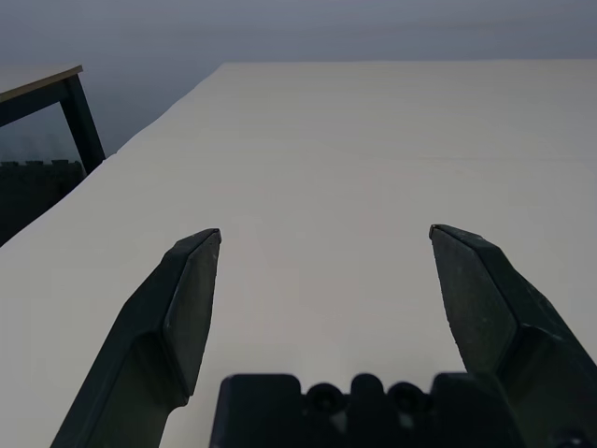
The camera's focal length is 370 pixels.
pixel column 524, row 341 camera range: 7.7 centimetres
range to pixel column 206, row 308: 11.0 centimetres
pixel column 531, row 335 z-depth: 7.6 centimetres
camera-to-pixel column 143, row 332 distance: 7.7 centimetres
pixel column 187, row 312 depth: 9.4 centimetres
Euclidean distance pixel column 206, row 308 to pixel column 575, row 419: 9.0 centimetres
